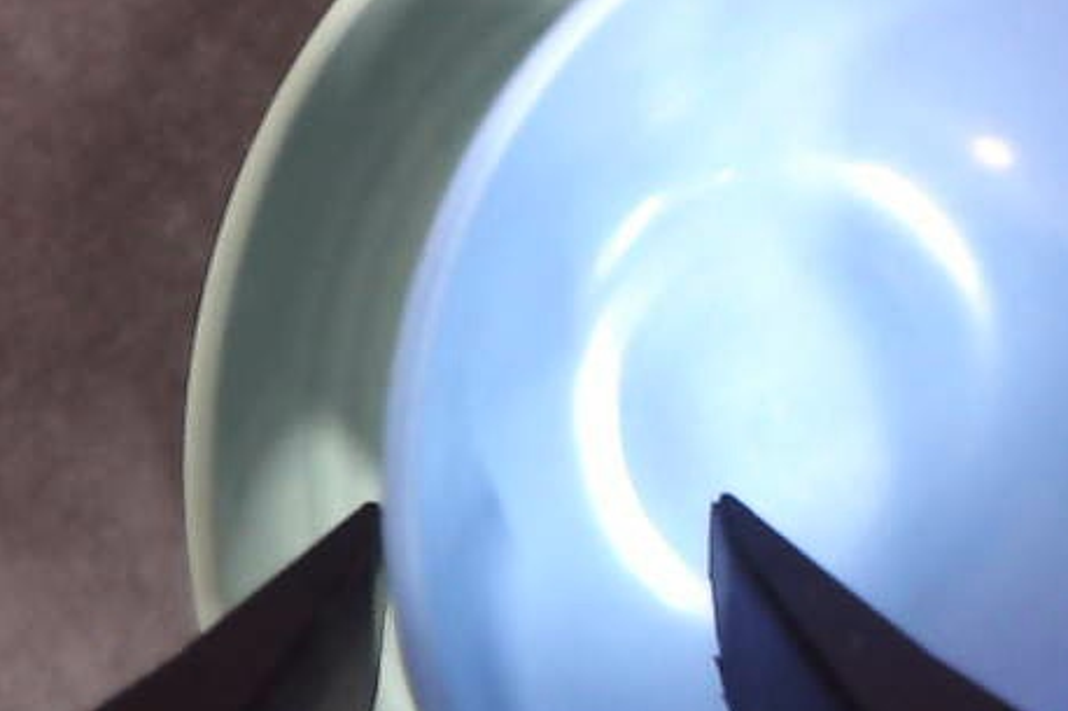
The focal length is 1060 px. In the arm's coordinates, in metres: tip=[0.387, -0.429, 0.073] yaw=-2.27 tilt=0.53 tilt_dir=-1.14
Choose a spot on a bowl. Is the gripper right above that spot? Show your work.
Bowl: at (838, 299)
Spot straight below the gripper: (528, 514)
Error right in the image ≈ 0.052 m
Error up in the image ≈ 0.030 m
Image right, in the arm's axes = (cos(yaw), sin(yaw)) = (cos(-2.27), sin(-2.27)) = (-0.644, -0.765)
Image up, in the arm's axes = (-sin(yaw), cos(yaw)) = (0.765, -0.644)
Move = error right · image right + error up · image up = 0.052 · (-0.644, -0.765) + 0.030 · (0.765, -0.644) = (-0.011, -0.059) m
Goal = tip + move = (0.387, -0.429) + (-0.011, -0.059) = (0.376, -0.488) m
Distance to move = √((-0.011)² + (-0.059)²) = 0.060 m
Lined up (within 0.02 m)? 0.060 ≥ 0.02, so no
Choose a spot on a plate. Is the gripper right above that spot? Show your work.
Plate: at (315, 276)
Spot straight below the gripper: (528, 514)
Error right in the image ≈ -0.028 m
Error up in the image ≈ 0.032 m
Image right, in the arm's axes = (cos(yaw), sin(yaw)) = (cos(-2.27), sin(-2.27)) = (-0.644, -0.765)
Image up, in the arm's axes = (-sin(yaw), cos(yaw)) = (0.765, -0.644)
Move = error right · image right + error up · image up = -0.028 · (-0.644, -0.765) + 0.032 · (0.765, -0.644) = (0.043, 0.001) m
Goal = tip + move = (0.387, -0.429) + (0.043, 0.001) = (0.430, -0.428) m
Distance to move = √(0.043² + 0.001²) = 0.043 m
Lined up (within 0.02 m)? 0.043 ≥ 0.02, so no
